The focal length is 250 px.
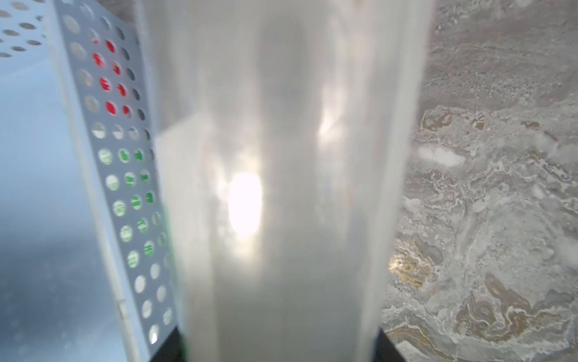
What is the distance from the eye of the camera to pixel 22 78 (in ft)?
0.665

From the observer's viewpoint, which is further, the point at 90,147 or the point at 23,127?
the point at 23,127

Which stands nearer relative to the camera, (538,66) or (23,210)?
(538,66)

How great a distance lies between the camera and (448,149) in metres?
0.188

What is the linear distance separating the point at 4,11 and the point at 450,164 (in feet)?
1.062

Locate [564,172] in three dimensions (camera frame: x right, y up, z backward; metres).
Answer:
(0.198, 0.006, -0.184)

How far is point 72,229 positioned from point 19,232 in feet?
0.174

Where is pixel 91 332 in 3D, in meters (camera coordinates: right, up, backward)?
(-0.178, -0.127, -0.224)

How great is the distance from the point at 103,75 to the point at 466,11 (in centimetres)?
25.4

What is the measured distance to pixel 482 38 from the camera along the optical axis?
0.179m

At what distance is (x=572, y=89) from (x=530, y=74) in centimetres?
3.1

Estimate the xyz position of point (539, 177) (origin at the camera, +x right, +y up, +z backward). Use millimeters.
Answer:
(182, 3, -185)

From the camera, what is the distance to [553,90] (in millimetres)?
180

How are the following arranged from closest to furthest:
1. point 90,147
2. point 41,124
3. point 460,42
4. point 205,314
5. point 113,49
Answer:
point 205,314 → point 90,147 → point 113,49 → point 460,42 → point 41,124

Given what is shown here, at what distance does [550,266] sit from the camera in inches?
7.55

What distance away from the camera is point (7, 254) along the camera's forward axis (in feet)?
0.725

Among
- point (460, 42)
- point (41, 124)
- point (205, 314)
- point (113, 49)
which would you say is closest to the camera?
point (205, 314)

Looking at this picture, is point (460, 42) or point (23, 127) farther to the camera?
point (23, 127)

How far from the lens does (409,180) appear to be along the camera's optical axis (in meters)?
0.192

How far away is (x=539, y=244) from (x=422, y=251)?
83 mm

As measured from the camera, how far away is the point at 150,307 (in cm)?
16.4

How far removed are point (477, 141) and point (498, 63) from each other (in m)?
0.054

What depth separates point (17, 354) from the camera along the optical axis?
232 mm
